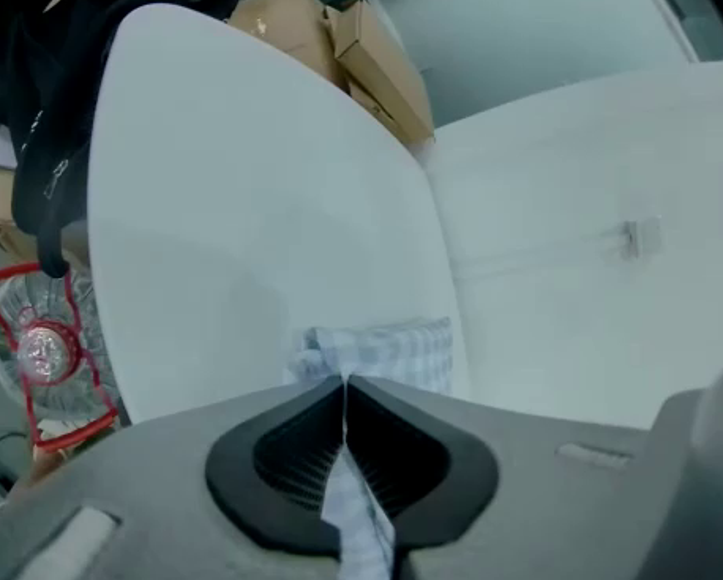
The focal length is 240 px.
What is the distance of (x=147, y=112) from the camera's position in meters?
0.066

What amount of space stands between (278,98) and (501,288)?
0.616 meters

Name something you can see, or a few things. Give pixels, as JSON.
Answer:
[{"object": "checked cloth", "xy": [384, 350]}]

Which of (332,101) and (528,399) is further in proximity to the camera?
(528,399)

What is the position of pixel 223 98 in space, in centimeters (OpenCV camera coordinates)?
(-8.1, -11.0, 10.0)

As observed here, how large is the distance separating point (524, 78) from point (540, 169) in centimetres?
52.6

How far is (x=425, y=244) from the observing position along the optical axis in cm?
41.4

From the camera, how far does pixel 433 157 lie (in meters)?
0.523

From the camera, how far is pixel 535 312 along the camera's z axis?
544 millimetres

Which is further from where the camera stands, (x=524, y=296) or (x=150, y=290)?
(x=524, y=296)

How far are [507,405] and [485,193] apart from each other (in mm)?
609

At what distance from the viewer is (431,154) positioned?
1.709ft

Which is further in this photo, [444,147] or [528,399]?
[528,399]

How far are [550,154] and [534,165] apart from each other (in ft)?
0.150

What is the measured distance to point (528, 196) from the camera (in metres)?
0.472

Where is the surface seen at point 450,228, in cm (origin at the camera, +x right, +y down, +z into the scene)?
(22.8, -15.3, 57.7)

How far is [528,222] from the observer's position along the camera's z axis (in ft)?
1.615

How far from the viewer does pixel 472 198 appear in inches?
20.82
